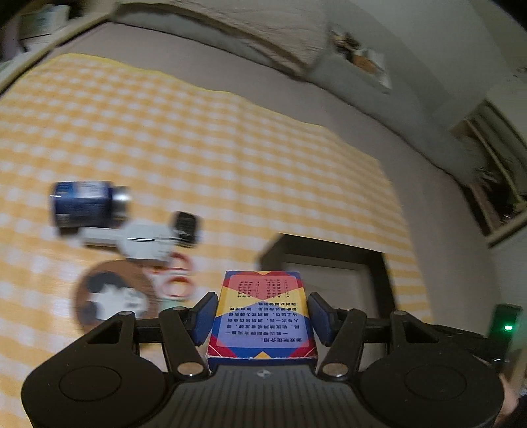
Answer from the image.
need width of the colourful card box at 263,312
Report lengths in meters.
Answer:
0.047 meters
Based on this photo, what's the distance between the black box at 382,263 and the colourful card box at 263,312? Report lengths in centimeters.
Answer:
31.1 centimeters
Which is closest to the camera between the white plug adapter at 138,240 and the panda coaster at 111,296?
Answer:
the panda coaster
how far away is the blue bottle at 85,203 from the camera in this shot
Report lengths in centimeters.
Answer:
20.5 centimeters
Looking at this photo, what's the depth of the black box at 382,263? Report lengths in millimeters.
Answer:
363 millimeters
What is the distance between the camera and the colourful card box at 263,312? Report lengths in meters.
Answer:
0.120 meters
